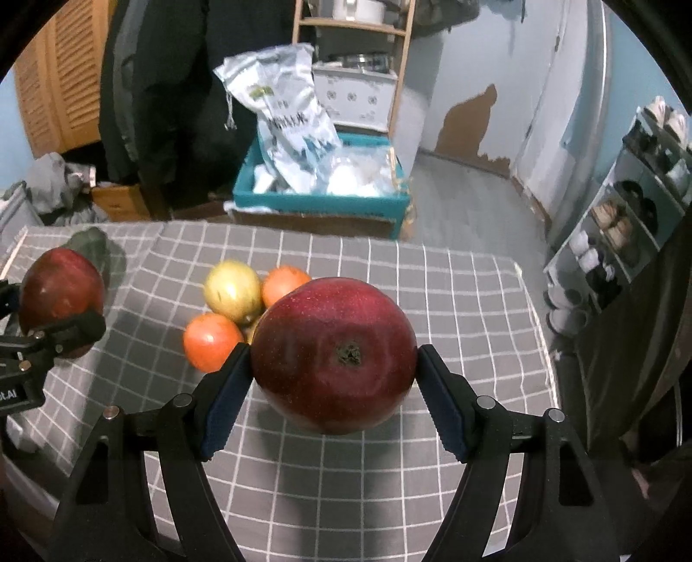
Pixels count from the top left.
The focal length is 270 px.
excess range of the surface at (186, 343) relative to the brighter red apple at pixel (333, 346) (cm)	14.4
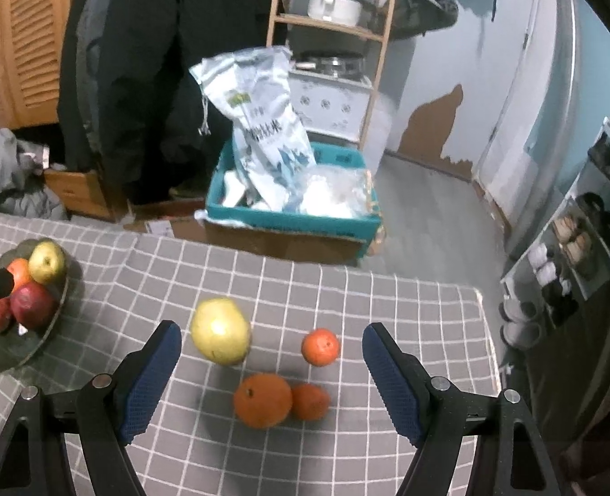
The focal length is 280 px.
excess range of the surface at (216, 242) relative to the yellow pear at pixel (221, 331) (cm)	29.7
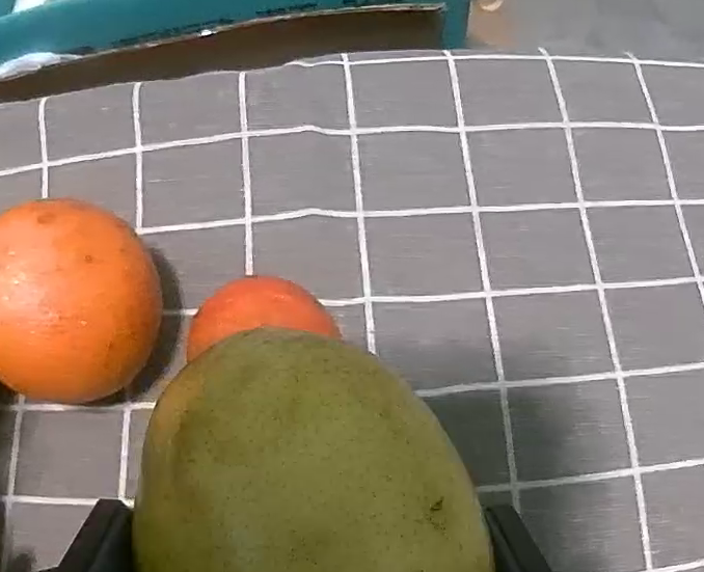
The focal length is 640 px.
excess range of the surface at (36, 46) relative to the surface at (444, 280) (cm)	13.8
